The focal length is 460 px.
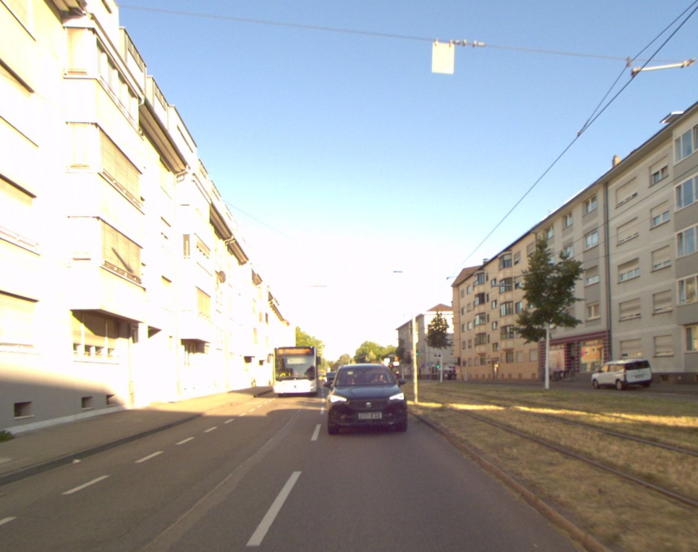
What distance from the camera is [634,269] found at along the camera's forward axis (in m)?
32.0

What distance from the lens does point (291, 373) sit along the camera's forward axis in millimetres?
27370

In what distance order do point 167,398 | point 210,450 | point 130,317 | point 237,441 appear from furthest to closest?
point 167,398
point 130,317
point 237,441
point 210,450

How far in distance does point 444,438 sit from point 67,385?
1079 centimetres

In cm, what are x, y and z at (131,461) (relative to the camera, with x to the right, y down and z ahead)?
(-421, 358, 854)

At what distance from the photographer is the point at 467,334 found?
2818 inches

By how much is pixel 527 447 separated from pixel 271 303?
58.6 meters

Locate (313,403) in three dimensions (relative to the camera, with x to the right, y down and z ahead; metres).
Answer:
(-1.64, 6.02, 21.08)

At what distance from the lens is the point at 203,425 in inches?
547

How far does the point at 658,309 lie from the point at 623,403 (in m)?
18.8

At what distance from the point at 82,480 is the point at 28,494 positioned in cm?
80

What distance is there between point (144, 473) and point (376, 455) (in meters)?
4.10

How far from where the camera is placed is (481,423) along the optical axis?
1075 centimetres

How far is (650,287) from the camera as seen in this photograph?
30004mm

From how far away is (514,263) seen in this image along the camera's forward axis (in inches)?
2118

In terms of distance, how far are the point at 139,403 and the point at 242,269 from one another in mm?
26262

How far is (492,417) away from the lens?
38.1 feet

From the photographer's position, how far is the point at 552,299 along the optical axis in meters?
24.0

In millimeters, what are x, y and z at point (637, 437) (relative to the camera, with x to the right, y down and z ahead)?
(5331, 2935, 7886)

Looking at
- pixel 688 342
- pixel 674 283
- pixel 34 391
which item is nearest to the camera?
pixel 34 391

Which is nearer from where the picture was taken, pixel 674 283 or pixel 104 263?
pixel 104 263

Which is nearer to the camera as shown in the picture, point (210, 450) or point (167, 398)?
point (210, 450)

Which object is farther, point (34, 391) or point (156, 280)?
point (156, 280)
